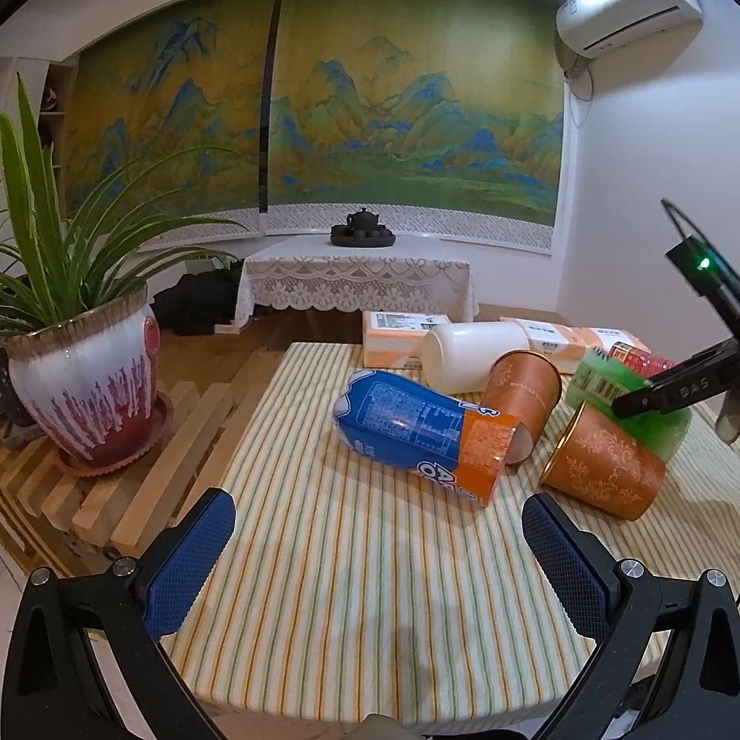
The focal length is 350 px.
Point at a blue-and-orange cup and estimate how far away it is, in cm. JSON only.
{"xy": [423, 432], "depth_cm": 21.9}
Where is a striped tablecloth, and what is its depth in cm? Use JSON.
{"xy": [349, 597], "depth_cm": 16.8}
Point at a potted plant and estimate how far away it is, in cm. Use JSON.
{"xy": [87, 387], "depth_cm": 19.6}
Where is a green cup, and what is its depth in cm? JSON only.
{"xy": [596, 378], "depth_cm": 26.2}
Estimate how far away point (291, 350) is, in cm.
43.7
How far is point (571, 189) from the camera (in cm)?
139.5
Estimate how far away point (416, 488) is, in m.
0.245
